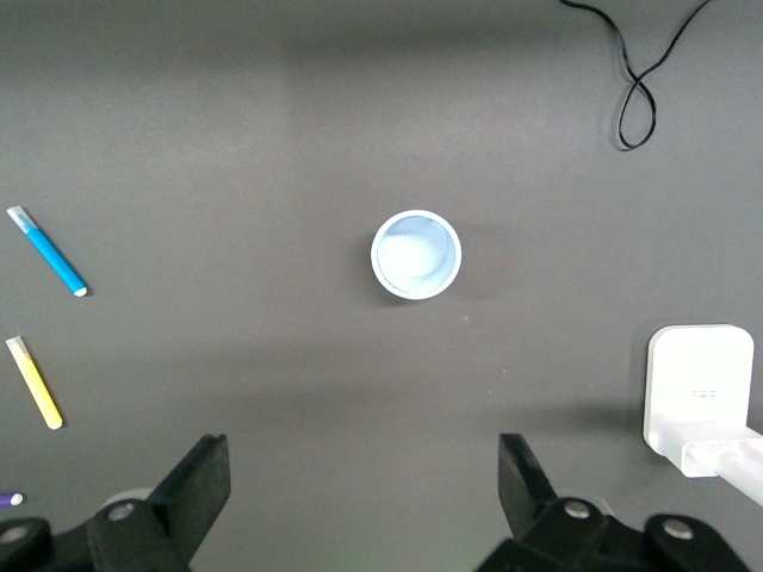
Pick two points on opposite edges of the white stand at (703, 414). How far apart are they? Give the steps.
True size ~ 17.2 cm
Opposite edges: (703, 325), (703, 476)
Size in pixels = 476 - 325 = 151 px
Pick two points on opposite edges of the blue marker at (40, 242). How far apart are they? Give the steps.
True size ~ 13.8 cm
Opposite edges: (12, 207), (84, 295)
Size in pixels = sqrt((84 - 12)**2 + (295 - 207)**2) = 114 px
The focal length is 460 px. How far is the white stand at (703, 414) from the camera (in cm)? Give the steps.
Distance = focal length * true size / size in pixels = 460 * 17.2 / 151 = 52.4 cm
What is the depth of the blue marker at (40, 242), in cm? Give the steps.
Distance = focal length * true size / size in pixels = 460 * 13.8 / 114 = 55.7 cm
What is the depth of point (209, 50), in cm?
53.1
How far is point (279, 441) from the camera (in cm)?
61.5
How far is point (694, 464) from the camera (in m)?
0.515
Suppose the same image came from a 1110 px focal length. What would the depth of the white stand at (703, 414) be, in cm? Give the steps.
Distance = focal length * true size / size in pixels = 1110 * 17.2 / 151 = 126.4 cm
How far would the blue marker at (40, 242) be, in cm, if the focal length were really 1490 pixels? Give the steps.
Distance = focal length * true size / size in pixels = 1490 * 13.8 / 114 = 180.4 cm
